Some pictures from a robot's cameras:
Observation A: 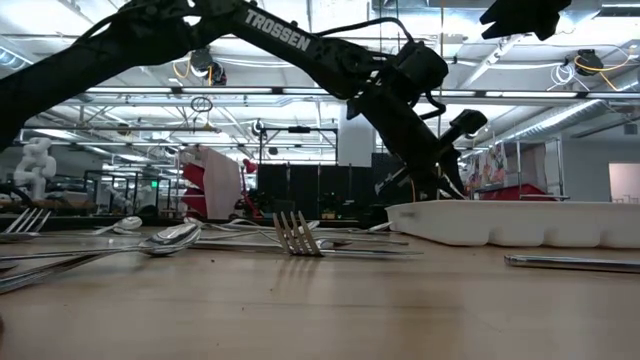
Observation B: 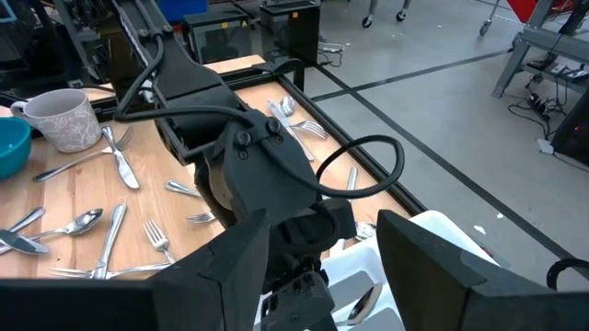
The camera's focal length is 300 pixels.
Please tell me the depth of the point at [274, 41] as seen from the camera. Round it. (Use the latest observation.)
about 261 centimeters
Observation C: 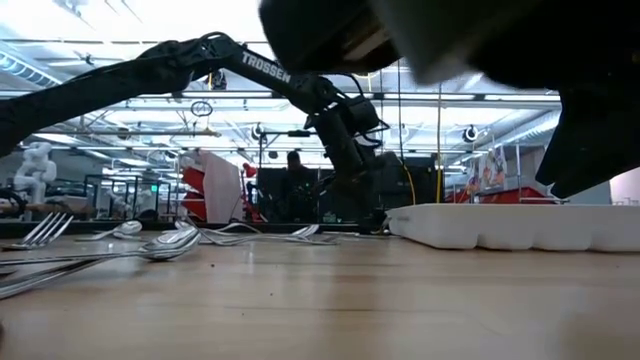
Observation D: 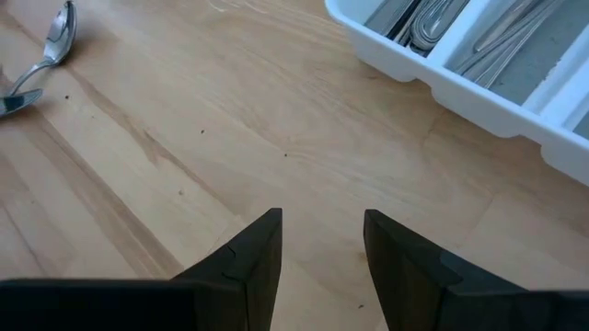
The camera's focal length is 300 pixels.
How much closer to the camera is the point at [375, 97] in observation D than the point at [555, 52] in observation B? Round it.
200 centimeters
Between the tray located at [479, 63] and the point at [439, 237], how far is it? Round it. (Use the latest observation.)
about 9 centimeters
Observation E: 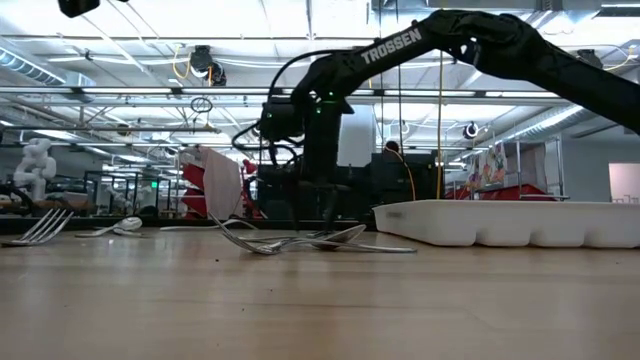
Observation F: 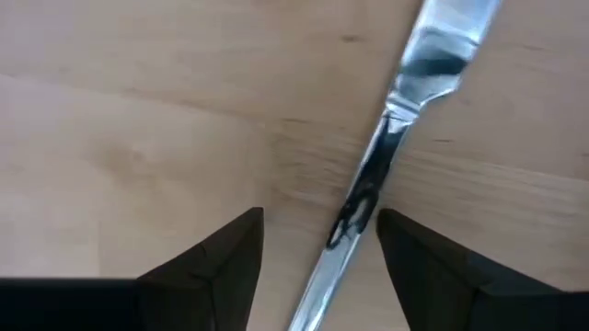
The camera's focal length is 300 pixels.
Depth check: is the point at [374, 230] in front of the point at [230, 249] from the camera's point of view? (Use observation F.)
nope
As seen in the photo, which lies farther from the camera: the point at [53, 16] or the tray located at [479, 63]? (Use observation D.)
the point at [53, 16]
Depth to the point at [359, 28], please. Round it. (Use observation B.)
about 381 centimeters
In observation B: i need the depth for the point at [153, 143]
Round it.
about 61 centimeters
